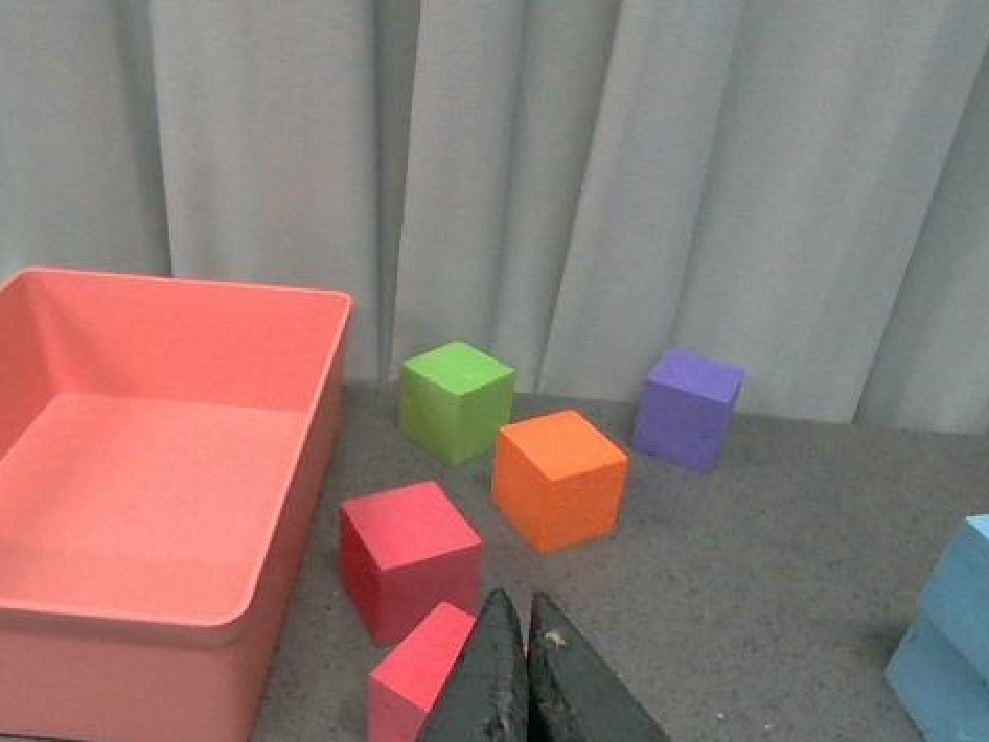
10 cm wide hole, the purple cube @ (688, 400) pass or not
yes
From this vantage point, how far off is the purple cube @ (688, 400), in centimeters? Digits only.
60.3
